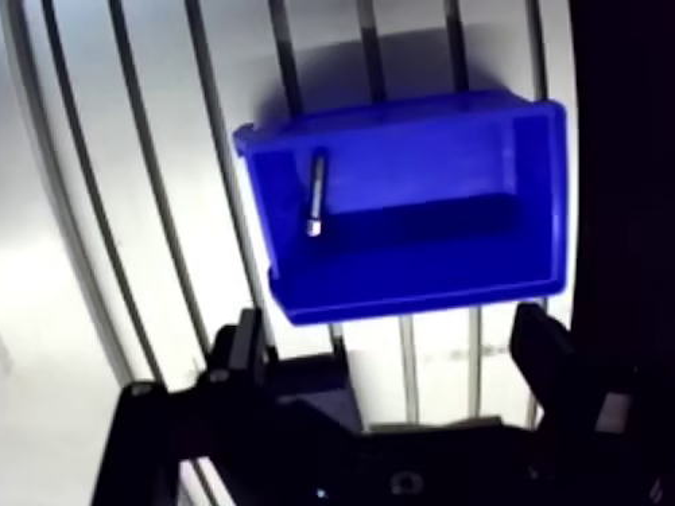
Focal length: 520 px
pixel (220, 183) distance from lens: 32 cm
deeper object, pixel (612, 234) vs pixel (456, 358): pixel (612, 234)
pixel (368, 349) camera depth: 37 cm
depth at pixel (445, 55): 28 cm
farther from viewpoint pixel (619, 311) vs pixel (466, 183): pixel (619, 311)
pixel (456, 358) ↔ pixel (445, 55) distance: 21 cm
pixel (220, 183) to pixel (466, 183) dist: 16 cm
